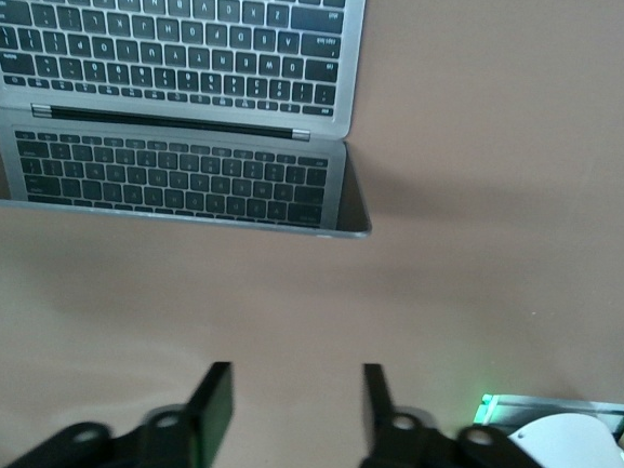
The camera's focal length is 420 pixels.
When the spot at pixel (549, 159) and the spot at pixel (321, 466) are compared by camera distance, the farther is the spot at pixel (321, 466).
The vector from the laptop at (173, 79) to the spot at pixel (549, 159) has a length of 342 mm.
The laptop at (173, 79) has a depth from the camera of 350 mm.
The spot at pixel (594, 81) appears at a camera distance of 349 mm.
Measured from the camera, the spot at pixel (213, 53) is 341 mm away.
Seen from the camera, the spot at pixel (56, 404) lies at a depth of 514 mm.
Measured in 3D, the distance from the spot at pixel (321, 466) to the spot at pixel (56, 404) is 341 mm.
